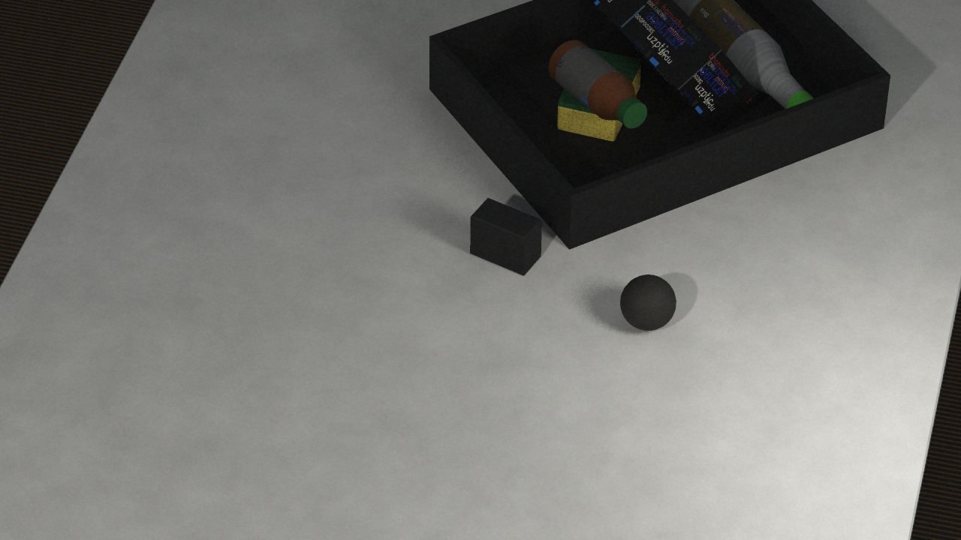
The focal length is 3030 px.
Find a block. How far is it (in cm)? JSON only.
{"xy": [505, 236], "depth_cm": 310.7}
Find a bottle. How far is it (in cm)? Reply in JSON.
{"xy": [747, 48], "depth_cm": 331.4}
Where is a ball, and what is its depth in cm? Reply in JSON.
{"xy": [648, 302], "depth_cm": 303.3}
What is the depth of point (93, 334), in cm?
306.2
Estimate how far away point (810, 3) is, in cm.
334.7
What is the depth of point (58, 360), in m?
3.034
